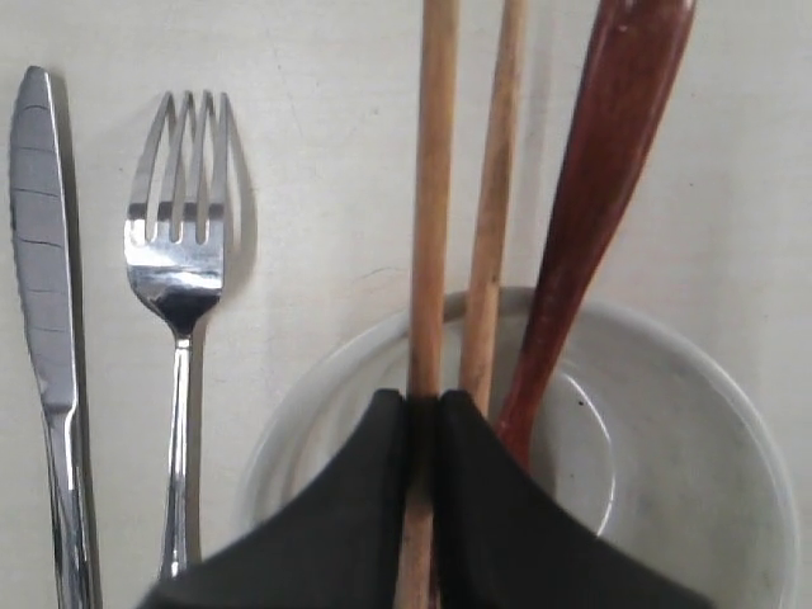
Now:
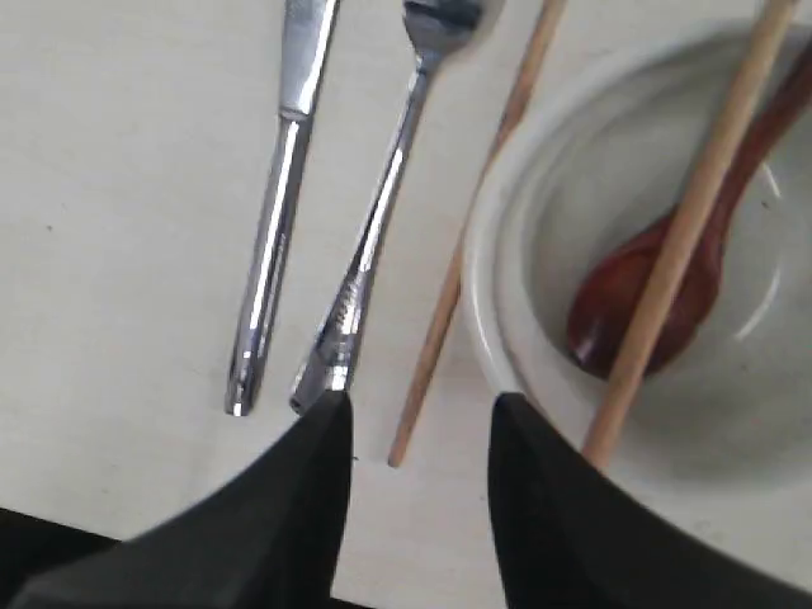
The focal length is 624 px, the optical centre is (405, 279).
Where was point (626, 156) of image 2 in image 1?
hidden
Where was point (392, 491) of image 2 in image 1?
out of view
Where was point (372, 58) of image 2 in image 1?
[132, 326]
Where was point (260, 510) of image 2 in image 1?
on the gripper
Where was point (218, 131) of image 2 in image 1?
out of view
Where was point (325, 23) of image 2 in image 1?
[68, 303]
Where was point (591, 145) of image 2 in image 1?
[381, 384]
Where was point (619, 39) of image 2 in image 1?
[390, 257]
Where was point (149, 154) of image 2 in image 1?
out of view
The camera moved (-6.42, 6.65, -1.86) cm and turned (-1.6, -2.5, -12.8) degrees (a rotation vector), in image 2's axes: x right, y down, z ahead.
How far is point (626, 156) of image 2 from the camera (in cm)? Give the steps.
Same point in image 1: hidden, so can't triangulate
Depth ≈ 20.4 cm
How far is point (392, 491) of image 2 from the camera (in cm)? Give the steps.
Same point in image 1: out of view, so can't triangulate
Depth ≈ 23.5 cm
